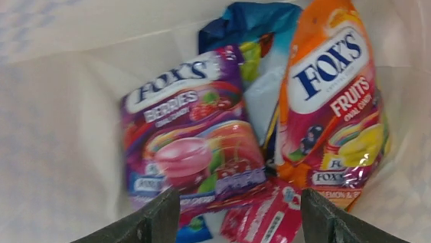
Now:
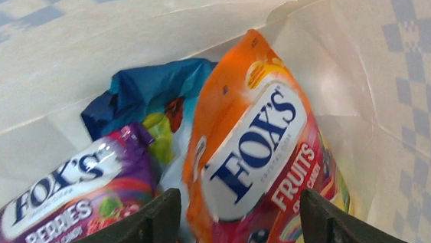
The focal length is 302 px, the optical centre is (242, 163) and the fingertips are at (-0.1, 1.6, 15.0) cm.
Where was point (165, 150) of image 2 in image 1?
[252, 71]
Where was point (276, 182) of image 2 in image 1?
[337, 95]
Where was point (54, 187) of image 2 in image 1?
[172, 79]
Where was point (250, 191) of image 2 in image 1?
[318, 95]
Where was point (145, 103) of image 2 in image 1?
[247, 30]
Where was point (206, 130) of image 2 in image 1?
[298, 42]
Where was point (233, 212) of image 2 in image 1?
[302, 106]
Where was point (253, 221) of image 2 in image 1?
[314, 117]
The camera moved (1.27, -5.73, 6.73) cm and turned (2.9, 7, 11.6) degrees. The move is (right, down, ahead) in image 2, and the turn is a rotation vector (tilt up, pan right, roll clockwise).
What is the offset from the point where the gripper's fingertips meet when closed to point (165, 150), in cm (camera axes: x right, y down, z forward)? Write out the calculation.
In image 1: (252, 71)
Lens distortion: small
With the camera's turn undone = (252, 71) rotated by (-2.9, -7, -11.6) degrees = (198, 90)
Parallax in y = 90 - 150 = -60 px
Pixels from centre = 90 - 163 = -73 px
Depth = (focal length * move down - pixels from centre * move ahead) / parallax = (302 * (-5.73) - (-73) * 6.73) / (-60) = (-1730.46 - (-491.29)) / (-60) = -1239.17 / (-60) = 20.7 cm
Right of the camera = (x - centre x) * depth / focal length = (165 - 242) * 20.7 / 302 = -5.3 cm
Down from the camera = (y - centre y) * depth / focal length = (150 - 163) * 20.7 / 302 = -0.9 cm
From the fingertips = (right, down, depth) - fingertips = (-5.3, -0.9, 20.7) - (-0.1, 1.6, 15.0) = (-5.2, -2.5, 5.7) cm
Between the fingers? no
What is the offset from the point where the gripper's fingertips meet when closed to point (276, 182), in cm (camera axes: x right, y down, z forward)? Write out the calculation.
In image 1: (337, 95)
Lens distortion: small
With the camera's turn undone = (337, 95) rotated by (-2.9, -7, -11.6) degrees = (284, 99)
Parallax in y = 99 - 182 = -83 px
Pixels from centre = 99 - 163 = -64 px
Depth = (focal length * move down - pixels from centre * move ahead) / parallax = (302 * (-5.73) - (-64) * 6.73) / (-83) = (-1730.46 - (-430.72)) / (-83) = -1299.74 / (-83) = 15.7 cm
Right of the camera = (x - centre x) * depth / focal length = (276 - 242) * 15.7 / 302 = 1.8 cm
Down from the camera = (y - centre y) * depth / focal length = (182 - 163) * 15.7 / 302 = 1.0 cm
From the fingertips = (right, down, depth) - fingertips = (1.8, 1.0, 15.7) - (-0.1, 1.6, 15.0) = (1.9, -0.6, 0.7) cm
Between the fingers? maybe
